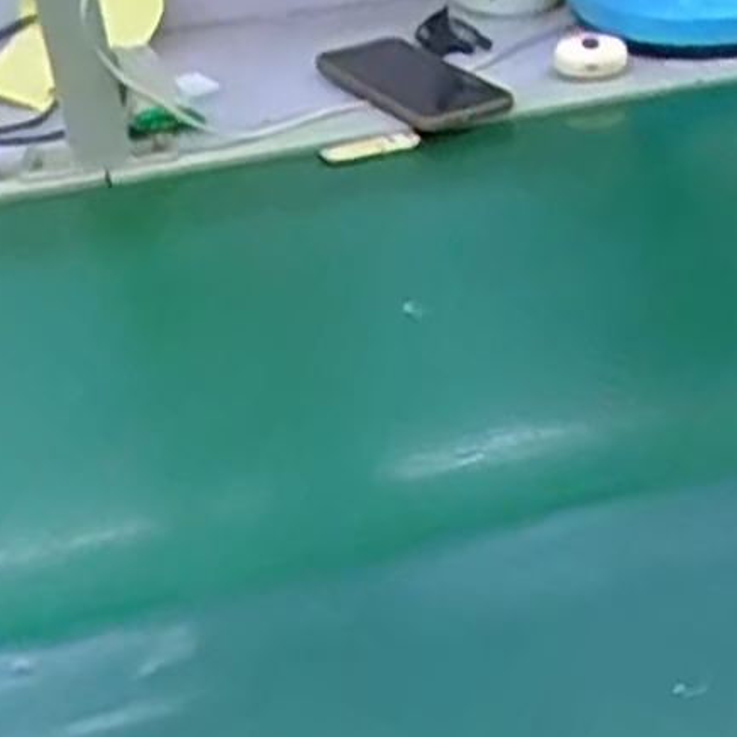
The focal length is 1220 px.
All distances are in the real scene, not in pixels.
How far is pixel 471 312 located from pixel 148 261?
22.5 cm

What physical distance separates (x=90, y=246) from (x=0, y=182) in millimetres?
81

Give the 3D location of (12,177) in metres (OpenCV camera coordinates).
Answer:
(-0.226, -0.122, 0.797)

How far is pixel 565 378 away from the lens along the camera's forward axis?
821 millimetres

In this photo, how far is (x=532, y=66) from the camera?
33.65 inches

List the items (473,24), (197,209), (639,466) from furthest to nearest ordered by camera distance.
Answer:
(473,24)
(197,209)
(639,466)

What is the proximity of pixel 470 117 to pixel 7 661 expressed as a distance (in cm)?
49.7

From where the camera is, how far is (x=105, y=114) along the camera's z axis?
79.8cm

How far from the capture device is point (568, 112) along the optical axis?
873 mm

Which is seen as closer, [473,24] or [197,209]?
[197,209]

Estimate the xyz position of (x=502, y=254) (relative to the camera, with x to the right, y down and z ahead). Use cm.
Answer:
(9.1, -7.7, 82.5)

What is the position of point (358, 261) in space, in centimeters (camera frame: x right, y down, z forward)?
(-0.7, -7.2, 82.9)

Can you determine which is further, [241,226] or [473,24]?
[473,24]

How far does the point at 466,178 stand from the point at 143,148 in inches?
8.45

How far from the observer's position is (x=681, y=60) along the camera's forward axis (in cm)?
87.6

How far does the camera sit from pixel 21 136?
840 millimetres

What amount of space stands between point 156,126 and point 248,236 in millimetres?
93

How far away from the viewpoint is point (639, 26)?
0.895 metres

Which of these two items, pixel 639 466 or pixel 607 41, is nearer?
pixel 639 466

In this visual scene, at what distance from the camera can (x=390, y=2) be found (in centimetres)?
110.9

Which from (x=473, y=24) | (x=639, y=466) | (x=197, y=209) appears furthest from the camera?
(x=473, y=24)

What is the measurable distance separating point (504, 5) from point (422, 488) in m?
0.408

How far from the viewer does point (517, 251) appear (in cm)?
82.9
